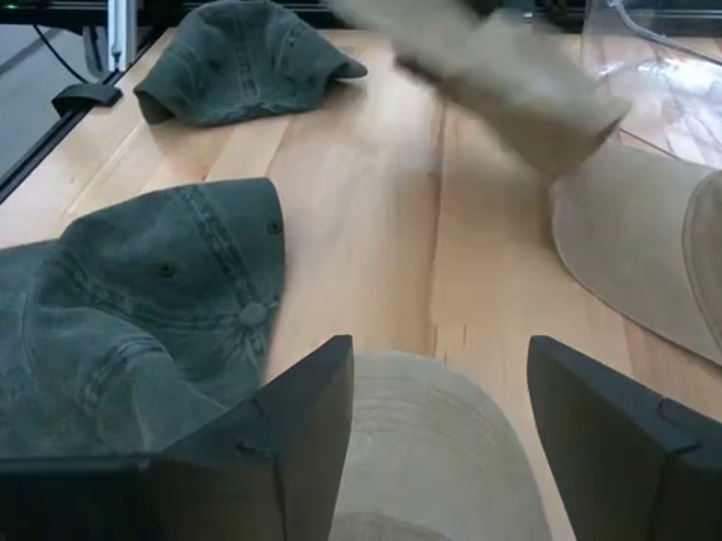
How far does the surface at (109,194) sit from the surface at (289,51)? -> Roughly 201 mm
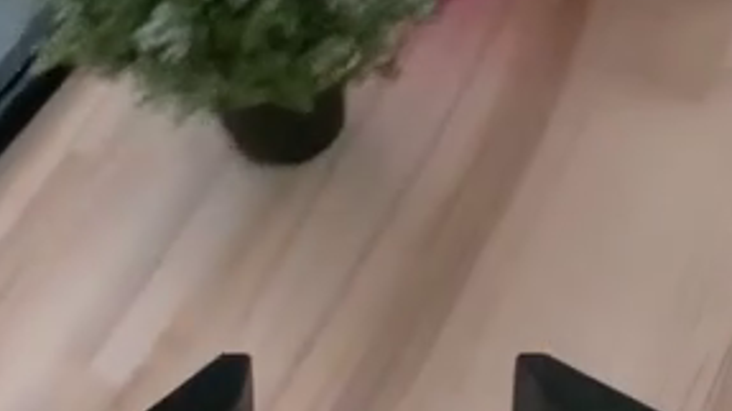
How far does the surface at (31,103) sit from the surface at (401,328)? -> Roughly 261 mm
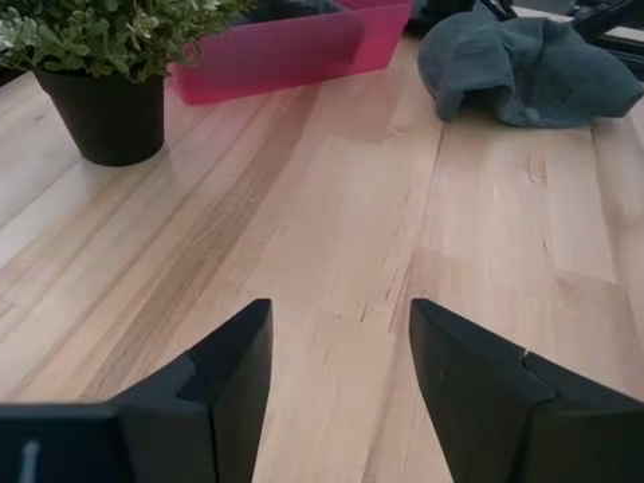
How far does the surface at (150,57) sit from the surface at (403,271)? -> Roughly 196 mm
